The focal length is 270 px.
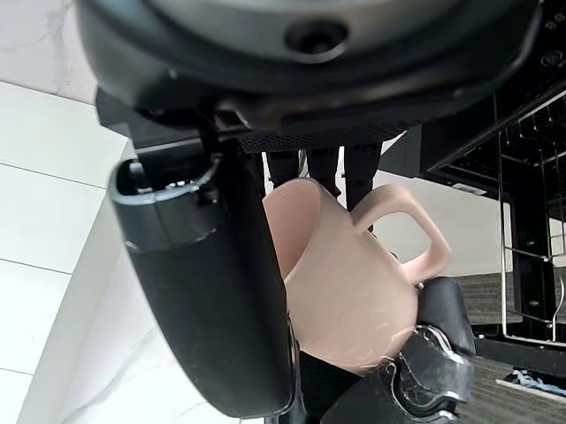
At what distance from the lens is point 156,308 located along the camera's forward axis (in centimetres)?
6.2

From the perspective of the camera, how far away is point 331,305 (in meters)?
0.12

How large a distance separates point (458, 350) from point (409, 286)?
0.03 metres

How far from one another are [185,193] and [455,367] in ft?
0.45

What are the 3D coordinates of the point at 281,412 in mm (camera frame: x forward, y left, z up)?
(92, 1, -66)

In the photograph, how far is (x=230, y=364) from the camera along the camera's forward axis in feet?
0.23

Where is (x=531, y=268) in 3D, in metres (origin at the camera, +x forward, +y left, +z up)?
(0.395, -0.369, -0.072)

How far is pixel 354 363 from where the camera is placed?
137mm

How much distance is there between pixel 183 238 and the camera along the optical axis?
0.179ft

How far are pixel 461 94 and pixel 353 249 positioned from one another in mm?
86

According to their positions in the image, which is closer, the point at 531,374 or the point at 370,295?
the point at 370,295

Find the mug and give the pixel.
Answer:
(344, 282)

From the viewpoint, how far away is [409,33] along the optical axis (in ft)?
0.13

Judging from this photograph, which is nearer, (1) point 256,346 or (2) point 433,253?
(1) point 256,346

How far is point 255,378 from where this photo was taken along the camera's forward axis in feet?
0.24

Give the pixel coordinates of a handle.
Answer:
[416, 233]

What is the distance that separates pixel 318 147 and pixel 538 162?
504 mm

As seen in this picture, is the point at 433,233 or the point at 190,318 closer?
the point at 190,318

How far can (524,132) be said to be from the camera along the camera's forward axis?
40.5 centimetres
